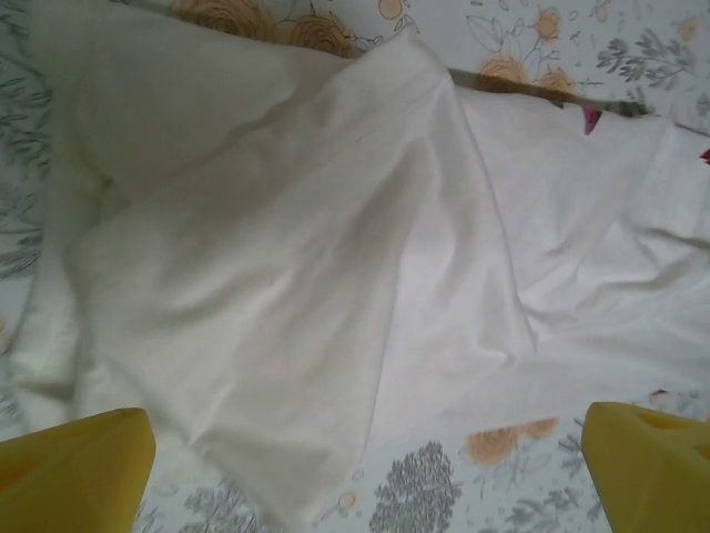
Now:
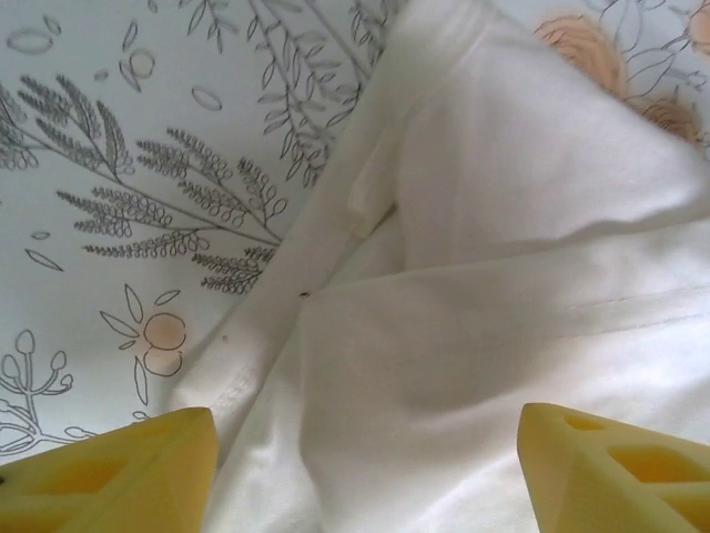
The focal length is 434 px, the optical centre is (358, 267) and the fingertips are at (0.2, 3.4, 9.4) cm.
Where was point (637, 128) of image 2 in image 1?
[252, 52]
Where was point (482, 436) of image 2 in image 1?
[225, 297]
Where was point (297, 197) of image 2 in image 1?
[40, 189]
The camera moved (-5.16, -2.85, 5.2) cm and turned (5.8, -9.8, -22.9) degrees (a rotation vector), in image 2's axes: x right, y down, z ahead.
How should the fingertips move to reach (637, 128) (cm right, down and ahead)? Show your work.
In image 1: (252, 52)
Lens distortion: small
Without the rotation = (252, 52) rotated by (-5.8, 9.8, 22.9) degrees = (407, 97)
Shift in x = 407 − 637 = -230 px
Pixels from centre = 407 − 358 = 49 px
Depth = (focal length × move right − pixels from centre × move ahead) ÷ shift = (434 × (-5.16) − 49 × 5.2) ÷ (-230) = (-2239.44 − 254.8) ÷ (-230) = -2494.24 ÷ (-230) = 10.8 cm
Right of the camera = (x − centre x) × depth ÷ focal length = (637 − 358) × 10.8 ÷ 434 = 6.9 cm
Down from the camera = (y − centre y) × depth ÷ focal length = (128 − 267) × 10.8 ÷ 434 = -3.5 cm
From the fingertips = (right, down, depth) − fingertips = (6.9, -3.5, 10.8) − (0.2, 3.4, 9.4) = (6.7, -6.9, 1.4) cm
Would closing now pinch that exact spot? no
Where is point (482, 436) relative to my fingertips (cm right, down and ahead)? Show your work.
In image 1: (225, 297)
Lens distortion: small
Without the rotation = (225, 297) rotated by (-5.8, 9.8, 22.9) degrees = (291, 300)
Shift in x = 291 − 482 = -191 px
Pixels from centre = 291 − 358 = -67 px
Depth = (focal length × move right − pixels from centre × move ahead) ÷ shift = (434 × (-5.16) − (-67) × 5.2) ÷ (-191) = (-2239.44 − (-348.4)) ÷ (-191) = -1891.04 ÷ (-191) = 9.9 cm
Right of the camera = (x − centre x) × depth ÷ focal length = (482 − 358) × 9.9 ÷ 434 = 2.8 cm
Down from the camera = (y − centre y) × depth ÷ focal length = (436 − 267) × 9.9 ÷ 434 = 3.9 cm
From the fingertips = (right, down, depth) − fingertips = (2.8, 3.9, 9.9) − (0.2, 3.4, 9.4) = (2.6, 0.5, 0.5) cm
Would closing now pinch that exact spot? maybe
